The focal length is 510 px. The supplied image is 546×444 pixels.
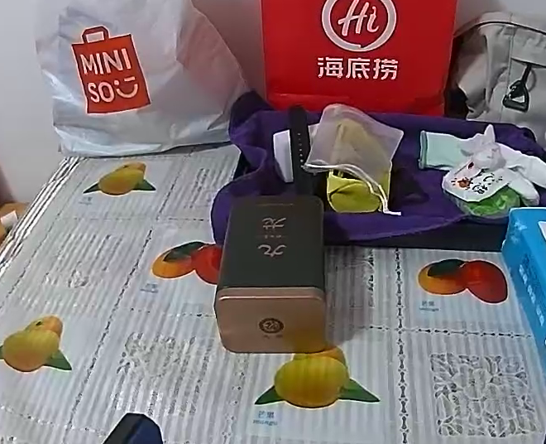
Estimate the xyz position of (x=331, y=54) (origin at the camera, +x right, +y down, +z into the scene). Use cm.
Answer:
(6.5, -20.3, 58.8)

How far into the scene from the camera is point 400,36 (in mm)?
560

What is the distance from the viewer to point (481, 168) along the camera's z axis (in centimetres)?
48.8

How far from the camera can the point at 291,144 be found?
0.526 metres

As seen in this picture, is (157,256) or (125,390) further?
(157,256)

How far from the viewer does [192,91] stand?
1.854ft

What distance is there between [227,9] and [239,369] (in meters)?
0.508

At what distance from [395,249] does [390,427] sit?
0.625 ft

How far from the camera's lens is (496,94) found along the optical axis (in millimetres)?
590

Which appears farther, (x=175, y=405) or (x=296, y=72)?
(x=296, y=72)

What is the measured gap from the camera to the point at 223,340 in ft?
1.253

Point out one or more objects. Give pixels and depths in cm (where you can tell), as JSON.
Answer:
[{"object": "mesh pouch", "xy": [354, 140]}, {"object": "grey backpack", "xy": [502, 66], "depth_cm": 57.6}, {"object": "red paper bag", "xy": [356, 16], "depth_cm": 55.2}, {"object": "white Miniso bag", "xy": [122, 37], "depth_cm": 50.3}, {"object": "dark tin box", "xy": [270, 272], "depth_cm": 36.8}, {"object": "green packet", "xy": [481, 197], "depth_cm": 47.1}]

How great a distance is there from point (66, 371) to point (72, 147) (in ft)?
1.142

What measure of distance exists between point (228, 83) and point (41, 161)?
0.442 meters

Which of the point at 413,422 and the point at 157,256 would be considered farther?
the point at 157,256

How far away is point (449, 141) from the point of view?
0.583m

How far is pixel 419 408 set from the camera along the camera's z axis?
1.104 ft

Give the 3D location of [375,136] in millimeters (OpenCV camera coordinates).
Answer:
(106, -92, 527)
